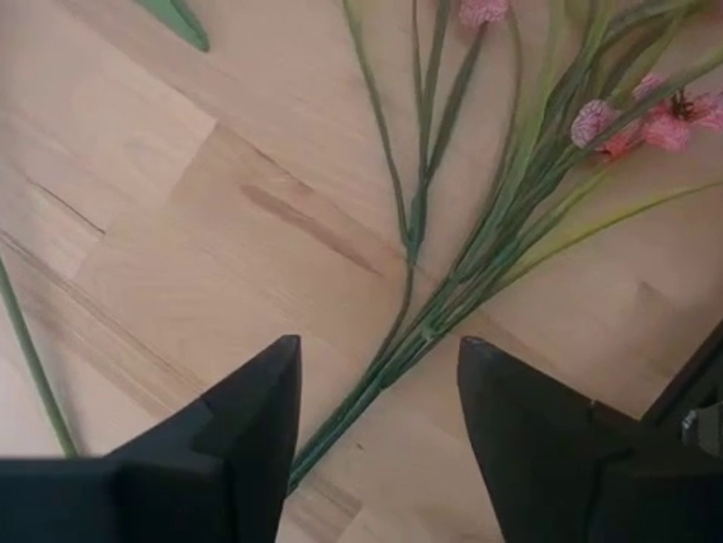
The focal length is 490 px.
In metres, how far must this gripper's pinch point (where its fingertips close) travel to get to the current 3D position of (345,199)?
0.099

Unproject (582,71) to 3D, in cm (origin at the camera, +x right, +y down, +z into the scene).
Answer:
(8.1, -7.4, 18.4)

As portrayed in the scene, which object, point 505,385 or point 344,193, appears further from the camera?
point 344,193

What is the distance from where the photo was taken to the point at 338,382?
0.665 ft

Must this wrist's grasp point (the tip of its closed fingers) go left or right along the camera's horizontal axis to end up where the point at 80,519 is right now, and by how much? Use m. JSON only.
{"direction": "left", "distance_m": 0.025}

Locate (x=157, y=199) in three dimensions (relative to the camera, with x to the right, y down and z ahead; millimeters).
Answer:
(-85, -30, 200)

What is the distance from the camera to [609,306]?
0.639 feet

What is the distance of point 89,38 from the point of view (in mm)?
196

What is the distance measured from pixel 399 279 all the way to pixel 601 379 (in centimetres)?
8.8

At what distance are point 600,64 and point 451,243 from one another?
8.5cm

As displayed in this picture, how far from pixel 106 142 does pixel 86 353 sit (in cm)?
9.1

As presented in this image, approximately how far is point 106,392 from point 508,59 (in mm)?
216

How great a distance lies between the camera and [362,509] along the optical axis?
20.7 cm

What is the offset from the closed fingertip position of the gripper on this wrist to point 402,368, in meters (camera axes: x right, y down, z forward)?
(0.011, 0.021, 0.088)

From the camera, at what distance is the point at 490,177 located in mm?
193

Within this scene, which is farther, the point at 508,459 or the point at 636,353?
the point at 636,353

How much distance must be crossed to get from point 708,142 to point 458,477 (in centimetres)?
16.1

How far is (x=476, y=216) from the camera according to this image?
19.5cm

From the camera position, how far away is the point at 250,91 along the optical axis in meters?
0.195

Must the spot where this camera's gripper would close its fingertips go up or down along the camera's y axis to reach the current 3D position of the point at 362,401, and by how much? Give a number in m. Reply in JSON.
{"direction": "down", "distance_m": 0.035}

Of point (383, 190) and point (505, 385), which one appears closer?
point (505, 385)

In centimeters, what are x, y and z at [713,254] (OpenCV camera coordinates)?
(13.3, -0.7, 19.1)

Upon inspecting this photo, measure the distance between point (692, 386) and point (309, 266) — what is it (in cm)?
15.1

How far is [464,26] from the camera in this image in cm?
18.9

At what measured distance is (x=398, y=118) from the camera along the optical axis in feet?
0.632
